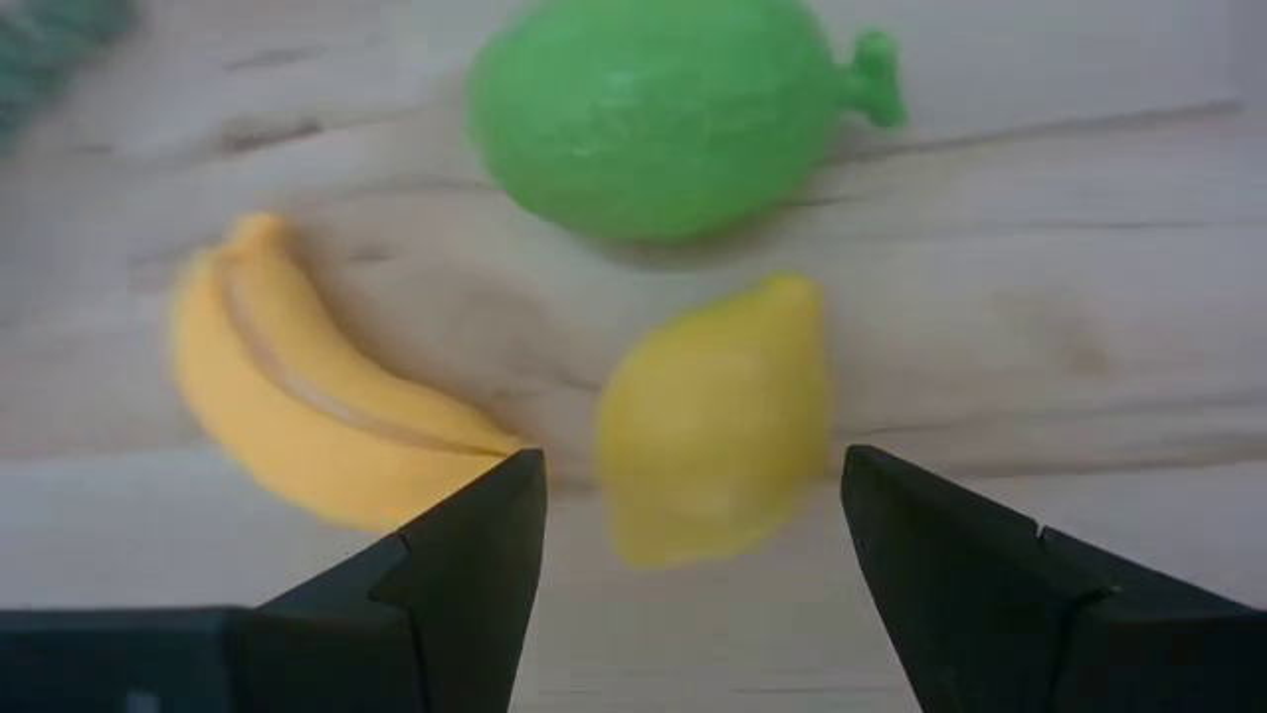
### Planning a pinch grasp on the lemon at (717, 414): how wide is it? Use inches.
Somewhere near 1.7 in.

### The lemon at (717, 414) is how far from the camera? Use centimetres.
The camera is 10.9 cm from the lemon at (717, 414).

